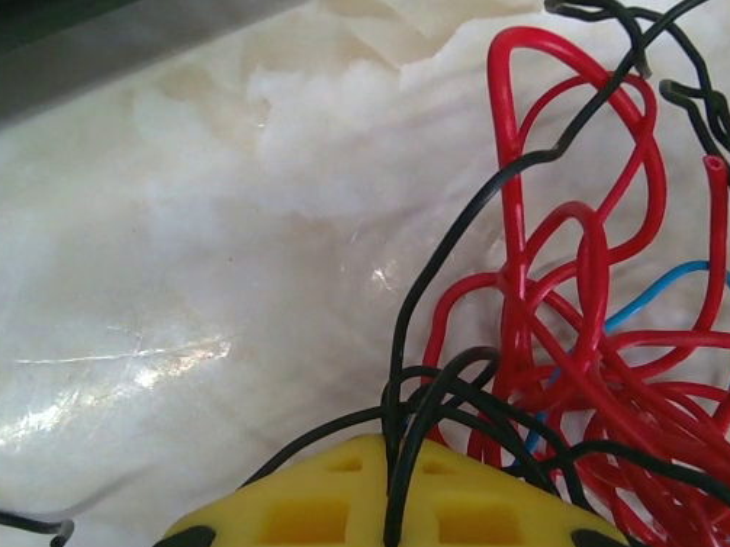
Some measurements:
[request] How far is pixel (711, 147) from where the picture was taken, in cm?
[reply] 12.1
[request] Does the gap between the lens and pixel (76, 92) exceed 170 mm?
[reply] no
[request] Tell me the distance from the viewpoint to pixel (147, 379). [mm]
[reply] 107
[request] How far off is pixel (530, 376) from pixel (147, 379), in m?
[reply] 0.070
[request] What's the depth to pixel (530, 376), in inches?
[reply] 4.0
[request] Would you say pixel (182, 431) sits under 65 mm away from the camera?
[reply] no
